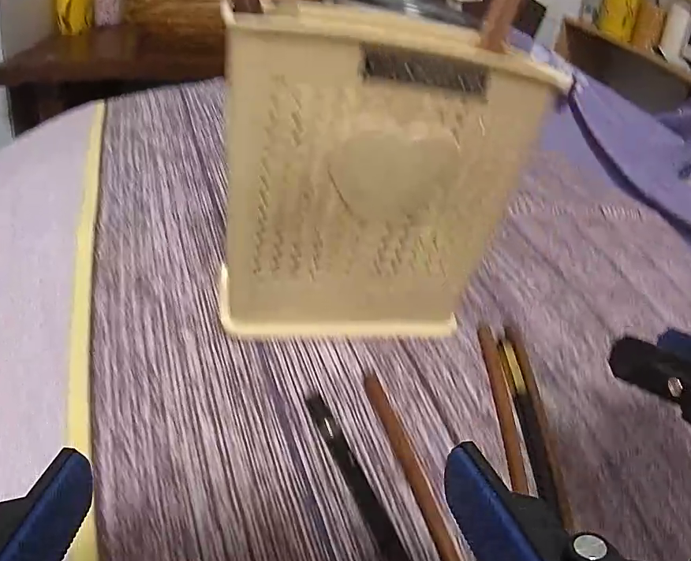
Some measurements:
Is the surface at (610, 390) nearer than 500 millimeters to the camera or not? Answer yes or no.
Yes.
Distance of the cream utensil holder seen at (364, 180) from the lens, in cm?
Approximately 19.6 centimeters.
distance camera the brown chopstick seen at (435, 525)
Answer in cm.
Approximately 17.8 centimeters.
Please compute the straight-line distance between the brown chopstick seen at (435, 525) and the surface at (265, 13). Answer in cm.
Approximately 23.7 centimeters.
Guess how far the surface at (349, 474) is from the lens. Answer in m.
Approximately 0.191 meters.
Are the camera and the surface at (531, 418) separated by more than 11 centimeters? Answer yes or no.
Yes.
